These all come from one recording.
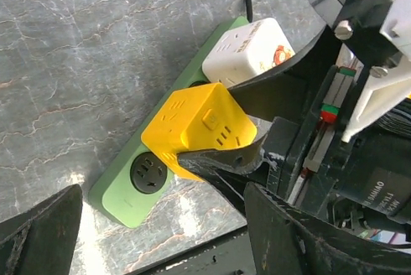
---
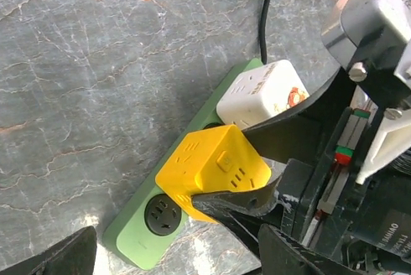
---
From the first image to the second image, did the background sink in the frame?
Yes
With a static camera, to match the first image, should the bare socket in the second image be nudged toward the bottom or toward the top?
Toward the top
